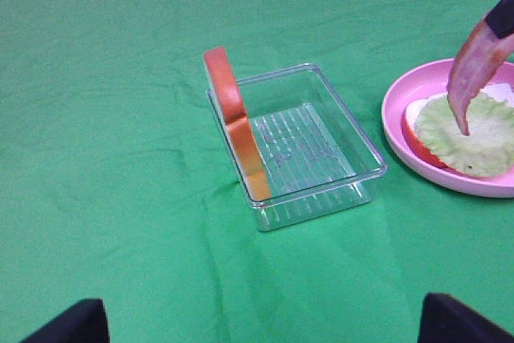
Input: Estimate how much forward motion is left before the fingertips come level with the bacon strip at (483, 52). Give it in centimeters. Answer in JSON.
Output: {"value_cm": 30.2}
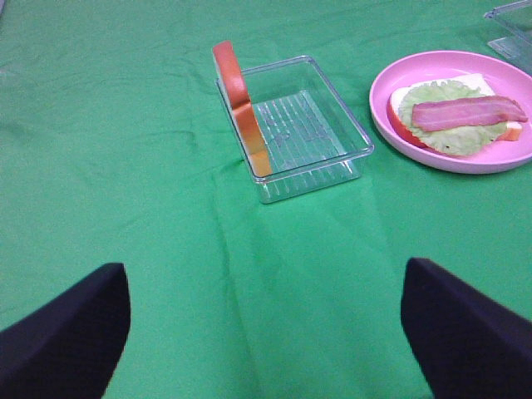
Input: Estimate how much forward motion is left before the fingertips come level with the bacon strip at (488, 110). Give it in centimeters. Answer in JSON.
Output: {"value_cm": 36.6}
